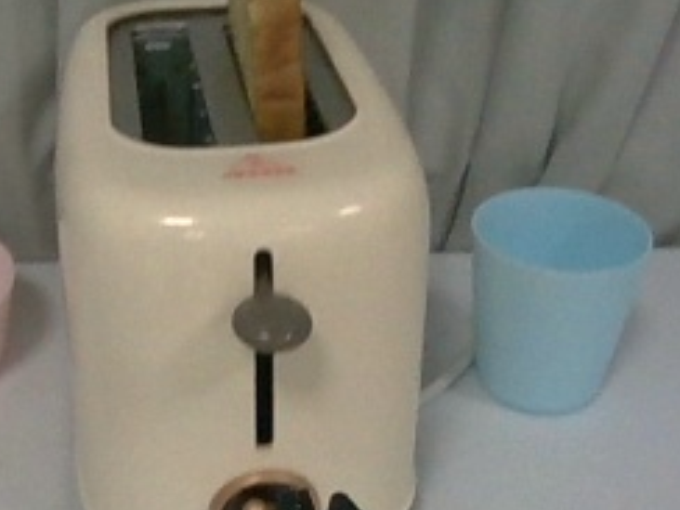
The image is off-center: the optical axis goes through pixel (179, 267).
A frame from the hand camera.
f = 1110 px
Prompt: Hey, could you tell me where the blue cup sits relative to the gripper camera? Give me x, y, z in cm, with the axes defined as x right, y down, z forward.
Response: [15.9, 2.7, 47.9]

